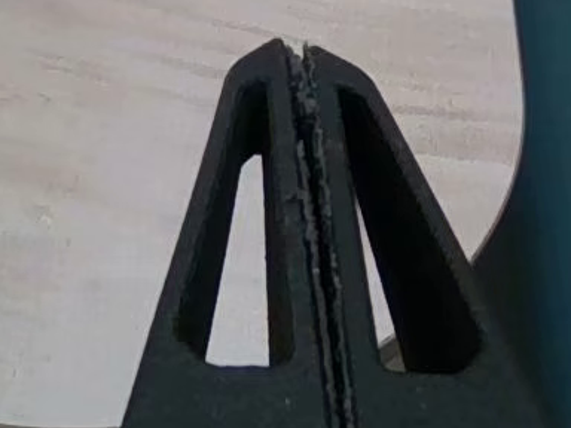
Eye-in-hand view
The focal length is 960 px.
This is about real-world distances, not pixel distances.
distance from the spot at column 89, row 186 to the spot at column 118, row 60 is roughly 5.1 centimeters
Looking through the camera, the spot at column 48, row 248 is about 25.9 centimeters away.
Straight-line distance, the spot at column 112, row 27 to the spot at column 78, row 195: 6.9 centimeters.
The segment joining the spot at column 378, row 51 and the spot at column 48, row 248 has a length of 12.9 centimeters.
